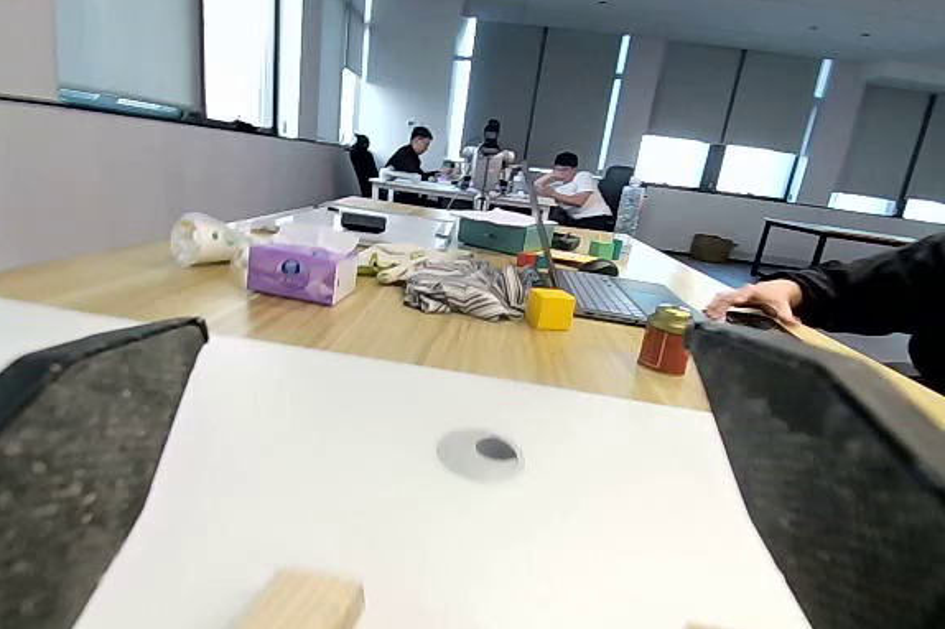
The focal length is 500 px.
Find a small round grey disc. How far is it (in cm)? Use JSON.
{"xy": [474, 453], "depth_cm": 35.1}
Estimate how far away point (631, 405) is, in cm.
44.7
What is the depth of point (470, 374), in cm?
46.4
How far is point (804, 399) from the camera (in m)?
0.064
